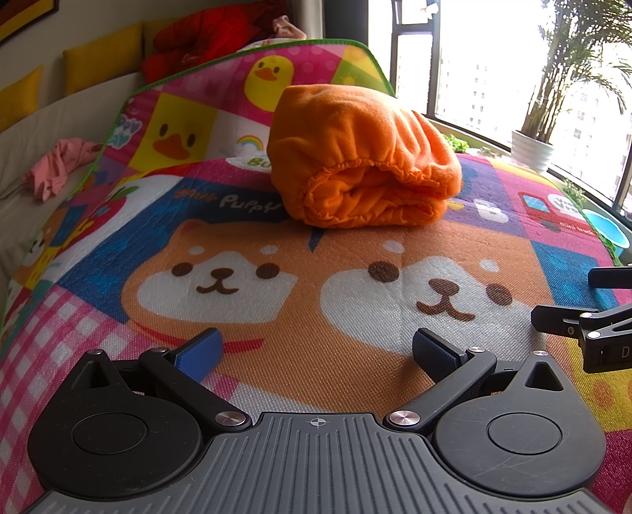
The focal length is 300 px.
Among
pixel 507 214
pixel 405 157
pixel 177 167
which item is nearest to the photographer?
pixel 405 157

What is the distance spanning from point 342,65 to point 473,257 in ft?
1.603

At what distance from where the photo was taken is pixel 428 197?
0.224m

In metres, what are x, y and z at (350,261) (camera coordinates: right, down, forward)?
(0.024, 0.000, 0.207)

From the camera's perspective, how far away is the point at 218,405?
6.6 centimetres

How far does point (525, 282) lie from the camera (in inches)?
7.27

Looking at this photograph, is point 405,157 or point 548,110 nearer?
point 405,157

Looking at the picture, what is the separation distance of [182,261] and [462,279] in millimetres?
203

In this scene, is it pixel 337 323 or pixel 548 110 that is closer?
pixel 337 323

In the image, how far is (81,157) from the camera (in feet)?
2.142

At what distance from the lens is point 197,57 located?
0.720 meters

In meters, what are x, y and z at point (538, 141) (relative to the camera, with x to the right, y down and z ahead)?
(1.246, -0.670, 1.211)

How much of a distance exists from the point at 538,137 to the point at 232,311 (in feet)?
6.208

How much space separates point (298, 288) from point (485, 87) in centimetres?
264.1

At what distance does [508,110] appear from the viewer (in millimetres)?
1757

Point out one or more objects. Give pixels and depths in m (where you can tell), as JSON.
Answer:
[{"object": "play mat", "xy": [316, 348], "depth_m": 0.150}, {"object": "sofa", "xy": [46, 130]}, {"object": "orange garment", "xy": [363, 158], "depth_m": 0.198}, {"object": "pink cloth", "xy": [59, 165]}]

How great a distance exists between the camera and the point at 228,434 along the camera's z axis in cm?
5.5

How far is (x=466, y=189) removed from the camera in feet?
1.003
